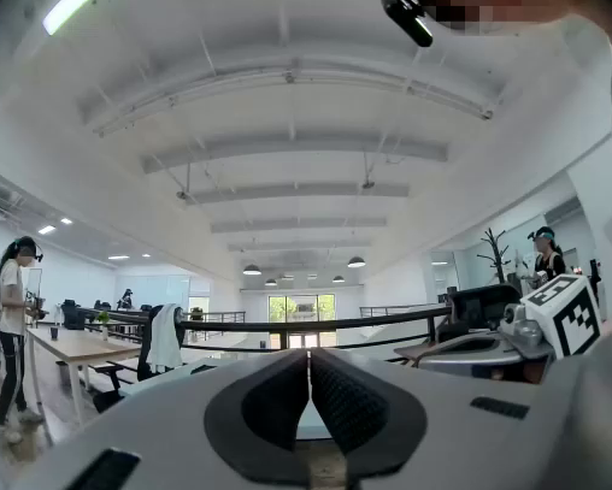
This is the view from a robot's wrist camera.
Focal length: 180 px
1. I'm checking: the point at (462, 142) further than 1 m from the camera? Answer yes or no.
yes
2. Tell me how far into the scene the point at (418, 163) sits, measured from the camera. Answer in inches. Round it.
131 in from the camera.
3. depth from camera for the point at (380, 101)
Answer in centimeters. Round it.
Approximately 222 cm.
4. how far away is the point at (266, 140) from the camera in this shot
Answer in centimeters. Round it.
The depth is 289 cm.
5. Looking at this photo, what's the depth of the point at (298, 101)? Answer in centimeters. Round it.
Approximately 228 cm.
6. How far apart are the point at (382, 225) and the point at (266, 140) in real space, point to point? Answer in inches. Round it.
approx 173 in
